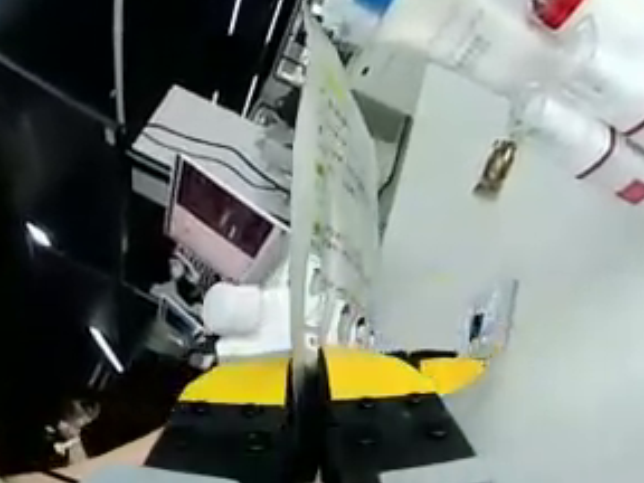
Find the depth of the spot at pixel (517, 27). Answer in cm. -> about 19 centimetres
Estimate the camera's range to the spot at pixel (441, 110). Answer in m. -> about 0.75 metres
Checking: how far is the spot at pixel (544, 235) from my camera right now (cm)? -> about 33 centimetres
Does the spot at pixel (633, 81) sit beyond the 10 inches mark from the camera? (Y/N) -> N
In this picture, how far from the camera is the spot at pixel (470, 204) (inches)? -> about 20 inches
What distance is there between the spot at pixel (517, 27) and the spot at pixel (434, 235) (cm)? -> about 39 centimetres
